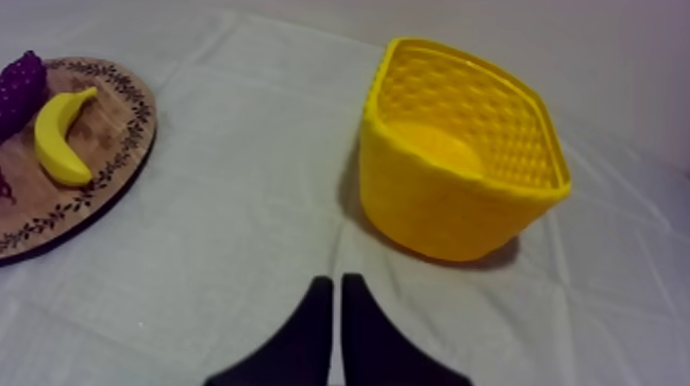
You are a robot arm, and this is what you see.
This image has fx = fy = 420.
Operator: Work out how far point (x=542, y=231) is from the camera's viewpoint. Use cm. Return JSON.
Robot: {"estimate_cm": 40.9}
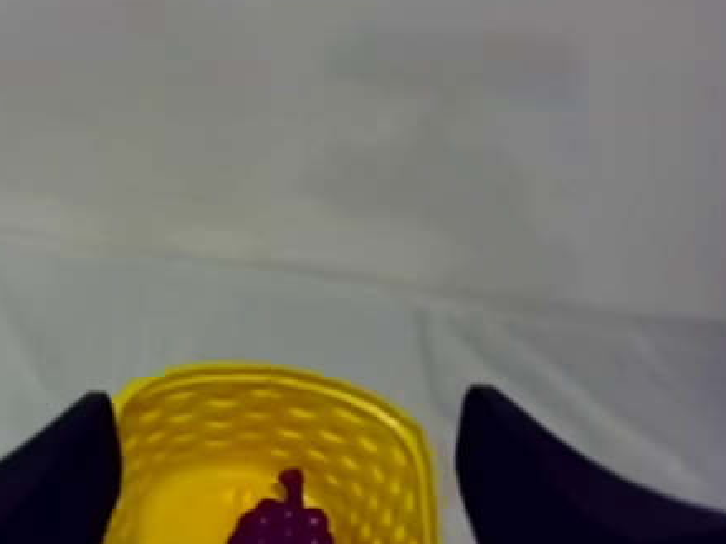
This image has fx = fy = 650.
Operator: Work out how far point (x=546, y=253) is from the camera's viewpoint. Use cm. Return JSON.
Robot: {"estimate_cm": 58.7}
